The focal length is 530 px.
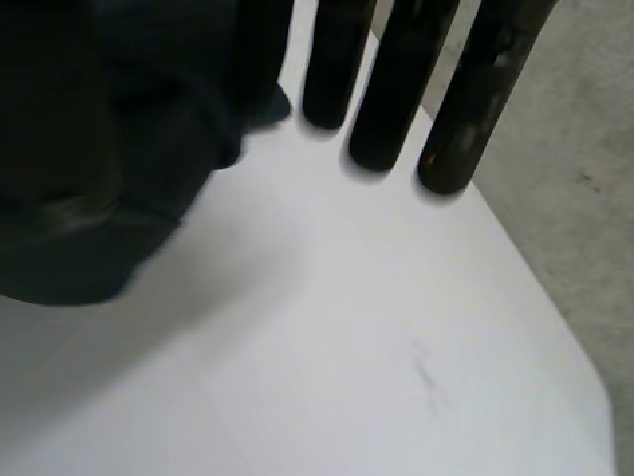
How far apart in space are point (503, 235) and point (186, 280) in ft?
1.711

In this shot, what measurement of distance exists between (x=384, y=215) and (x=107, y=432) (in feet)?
0.932

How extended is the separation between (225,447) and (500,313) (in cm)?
36.7

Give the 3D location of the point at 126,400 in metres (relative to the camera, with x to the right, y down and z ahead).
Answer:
(-0.066, 0.056, 0.179)

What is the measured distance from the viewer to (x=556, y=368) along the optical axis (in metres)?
0.559

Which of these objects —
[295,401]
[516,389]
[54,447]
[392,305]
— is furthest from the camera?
[516,389]

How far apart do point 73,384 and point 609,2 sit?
62.8cm

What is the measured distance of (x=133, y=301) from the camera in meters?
0.200

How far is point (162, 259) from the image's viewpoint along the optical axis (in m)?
0.221

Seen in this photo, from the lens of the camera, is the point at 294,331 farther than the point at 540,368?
No

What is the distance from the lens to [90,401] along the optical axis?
0.169 meters

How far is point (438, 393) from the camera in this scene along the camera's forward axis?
13.62 inches

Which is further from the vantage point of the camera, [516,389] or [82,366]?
[516,389]

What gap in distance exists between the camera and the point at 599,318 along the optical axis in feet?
2.192

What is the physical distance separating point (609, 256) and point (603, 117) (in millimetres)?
161

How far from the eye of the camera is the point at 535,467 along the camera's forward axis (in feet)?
1.324

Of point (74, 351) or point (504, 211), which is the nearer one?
point (74, 351)

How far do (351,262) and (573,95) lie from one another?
0.413 metres

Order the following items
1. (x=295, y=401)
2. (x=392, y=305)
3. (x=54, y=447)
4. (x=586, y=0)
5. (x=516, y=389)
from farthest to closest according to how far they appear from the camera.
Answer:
(x=586, y=0) > (x=516, y=389) > (x=392, y=305) > (x=295, y=401) > (x=54, y=447)

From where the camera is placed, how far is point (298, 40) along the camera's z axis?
1.488ft

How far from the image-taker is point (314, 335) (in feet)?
0.906

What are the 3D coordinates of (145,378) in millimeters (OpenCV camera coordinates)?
(-62, 51, 189)

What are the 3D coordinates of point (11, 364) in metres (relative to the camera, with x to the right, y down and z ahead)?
(-0.093, 0.039, 0.155)
